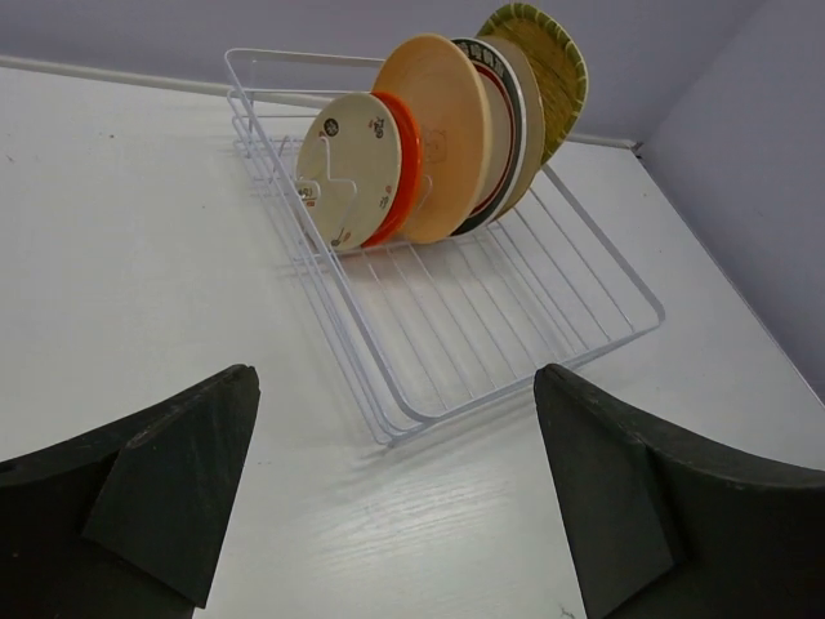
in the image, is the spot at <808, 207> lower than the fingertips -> no
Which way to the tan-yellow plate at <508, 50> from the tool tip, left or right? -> right
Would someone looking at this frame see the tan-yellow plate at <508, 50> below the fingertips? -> no
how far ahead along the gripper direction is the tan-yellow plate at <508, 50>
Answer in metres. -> around 0.411 m
